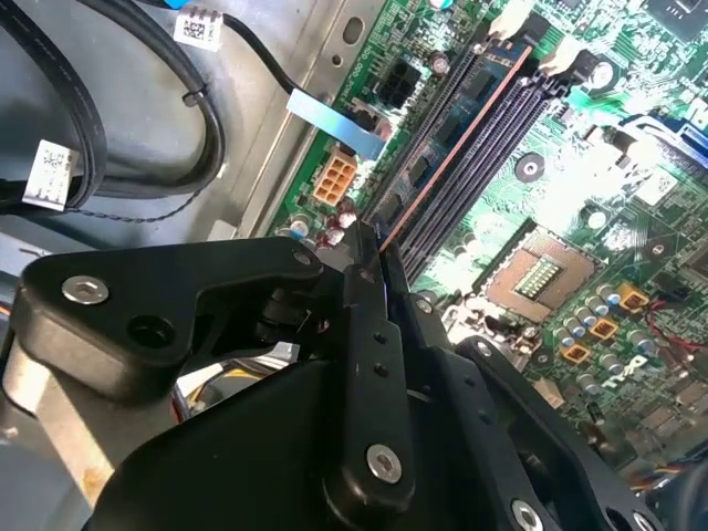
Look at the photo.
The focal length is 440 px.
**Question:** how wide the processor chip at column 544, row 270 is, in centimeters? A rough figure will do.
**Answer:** Around 4 centimeters, I'd say.

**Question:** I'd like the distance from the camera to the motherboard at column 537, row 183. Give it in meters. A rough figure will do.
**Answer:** 0.18 meters, roughly.

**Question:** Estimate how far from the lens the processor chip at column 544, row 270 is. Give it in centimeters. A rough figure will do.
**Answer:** Close to 20 centimeters.

